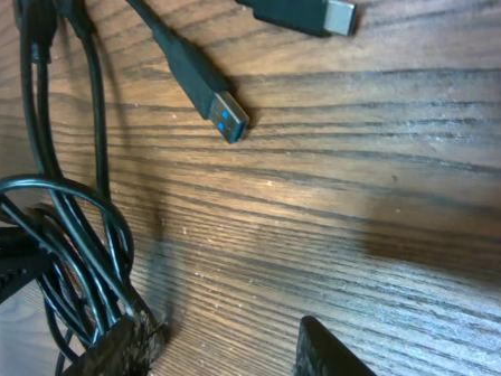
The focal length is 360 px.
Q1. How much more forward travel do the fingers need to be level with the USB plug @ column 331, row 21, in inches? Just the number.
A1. 1.4

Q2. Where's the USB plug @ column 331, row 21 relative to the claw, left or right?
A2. right

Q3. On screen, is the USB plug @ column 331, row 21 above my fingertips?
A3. yes

